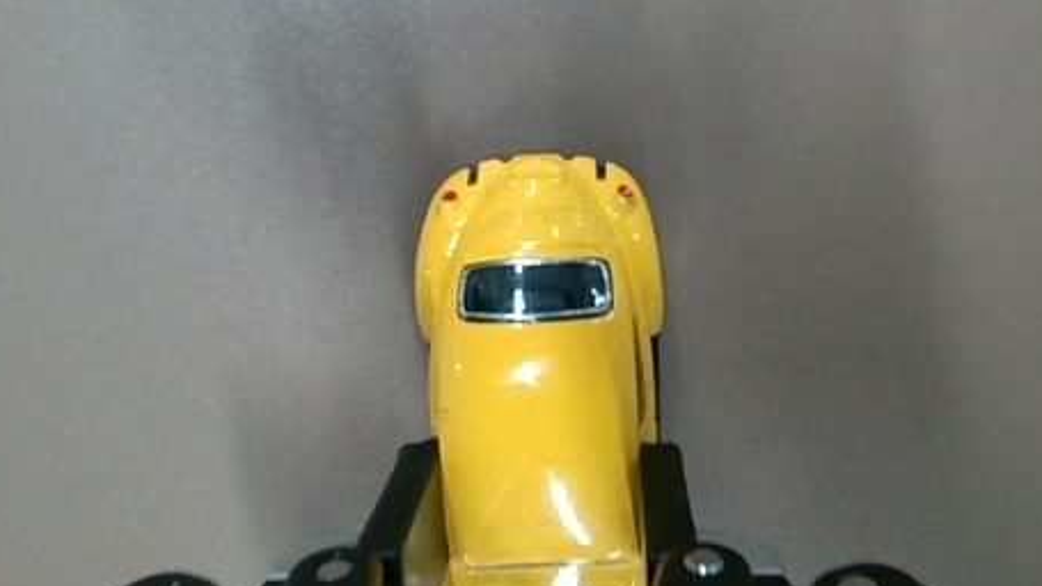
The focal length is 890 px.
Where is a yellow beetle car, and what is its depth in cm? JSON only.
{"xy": [537, 250], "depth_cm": 15.9}
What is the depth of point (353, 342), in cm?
18.1
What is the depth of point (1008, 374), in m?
0.198
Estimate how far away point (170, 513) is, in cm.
18.2
